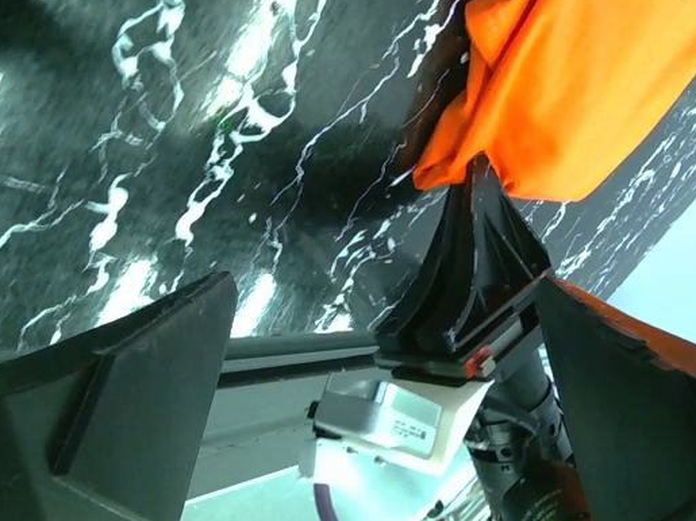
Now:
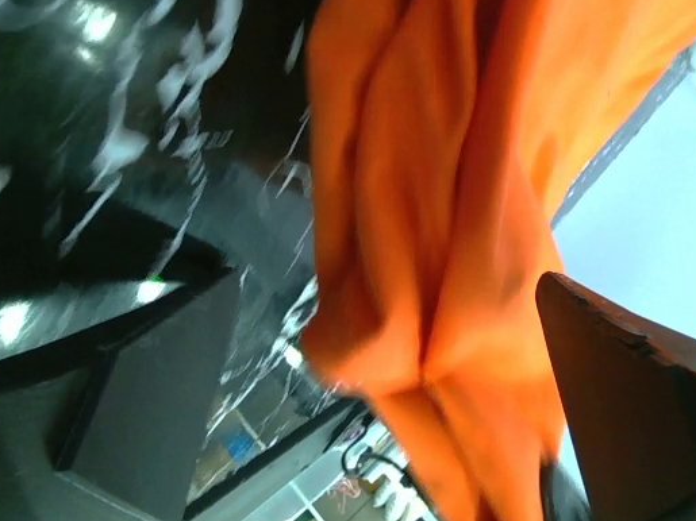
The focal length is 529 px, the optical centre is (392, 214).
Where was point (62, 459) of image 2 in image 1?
on the gripper
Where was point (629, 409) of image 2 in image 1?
on the gripper
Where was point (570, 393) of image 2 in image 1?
on the gripper
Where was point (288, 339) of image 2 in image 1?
hidden
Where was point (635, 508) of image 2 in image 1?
on the gripper
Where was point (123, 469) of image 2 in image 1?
on the gripper
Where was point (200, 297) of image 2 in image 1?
on the gripper
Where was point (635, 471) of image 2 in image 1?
on the gripper
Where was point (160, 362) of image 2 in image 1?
on the gripper
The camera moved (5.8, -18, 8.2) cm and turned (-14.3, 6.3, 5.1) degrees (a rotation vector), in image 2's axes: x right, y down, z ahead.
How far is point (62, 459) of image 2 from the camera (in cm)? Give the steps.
In image 1: it moves with the camera, so can't triangulate
Depth ≈ 7.2 cm
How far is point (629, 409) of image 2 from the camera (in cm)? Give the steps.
In image 1: it moves with the camera, so can't triangulate
Depth ≈ 9.2 cm
